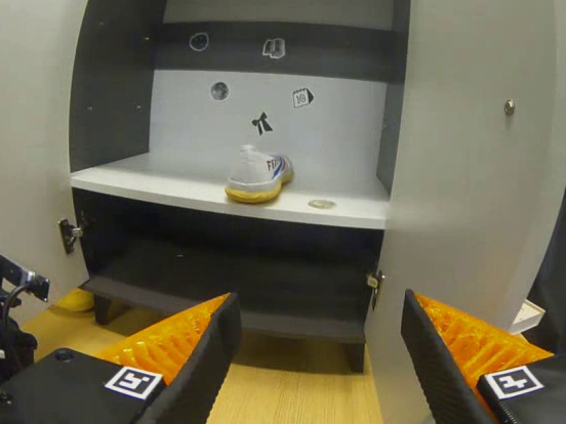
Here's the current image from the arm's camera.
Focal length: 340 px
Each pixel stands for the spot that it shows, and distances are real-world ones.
d(the spot at <565, 299>, the spot at <492, 171>): 904 mm
camera depth of the spot at <565, 299>: 644 mm
the spot at <289, 230> or the spot at <492, 171> farther away: the spot at <289, 230>
the spot at <126, 172> depth: 500 mm
the spot at <524, 133> depth: 113 mm
the spot at <280, 351> camera range: 526 mm
